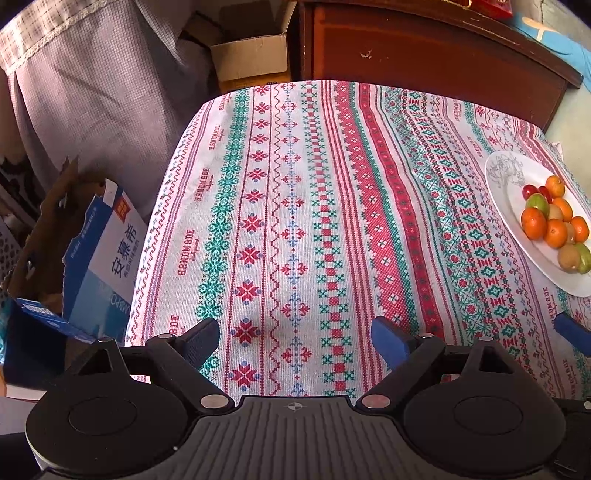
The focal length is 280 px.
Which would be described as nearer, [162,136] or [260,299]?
[260,299]

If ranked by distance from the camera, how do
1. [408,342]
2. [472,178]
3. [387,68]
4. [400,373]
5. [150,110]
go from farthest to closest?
1. [150,110]
2. [387,68]
3. [472,178]
4. [408,342]
5. [400,373]

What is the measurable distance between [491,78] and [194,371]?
0.46m

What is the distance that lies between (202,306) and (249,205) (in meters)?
0.09

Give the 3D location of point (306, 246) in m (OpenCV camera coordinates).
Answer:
(0.006, -0.006, 0.202)

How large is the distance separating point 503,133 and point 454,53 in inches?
5.61

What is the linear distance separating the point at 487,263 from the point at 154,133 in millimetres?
469

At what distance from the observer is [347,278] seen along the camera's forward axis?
0.19 m

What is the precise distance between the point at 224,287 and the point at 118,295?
0.30m

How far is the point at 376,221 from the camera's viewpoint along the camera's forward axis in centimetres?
21.4

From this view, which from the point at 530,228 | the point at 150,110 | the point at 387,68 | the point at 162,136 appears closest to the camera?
the point at 530,228

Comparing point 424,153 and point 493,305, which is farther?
point 424,153

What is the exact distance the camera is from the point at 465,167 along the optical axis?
252mm

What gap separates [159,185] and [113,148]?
4.43 inches

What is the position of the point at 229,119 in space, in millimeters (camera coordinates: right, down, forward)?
(-78, -156, 285)

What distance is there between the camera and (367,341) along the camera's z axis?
0.541 feet

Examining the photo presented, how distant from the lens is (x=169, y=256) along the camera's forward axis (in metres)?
0.20

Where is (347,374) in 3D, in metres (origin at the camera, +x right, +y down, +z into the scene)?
(0.030, 0.073, 0.153)

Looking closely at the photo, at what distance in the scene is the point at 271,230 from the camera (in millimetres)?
210

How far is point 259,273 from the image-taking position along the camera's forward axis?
0.625ft

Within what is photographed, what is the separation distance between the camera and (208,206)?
0.726 feet

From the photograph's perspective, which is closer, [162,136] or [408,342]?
[408,342]

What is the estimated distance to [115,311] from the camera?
14.09 inches
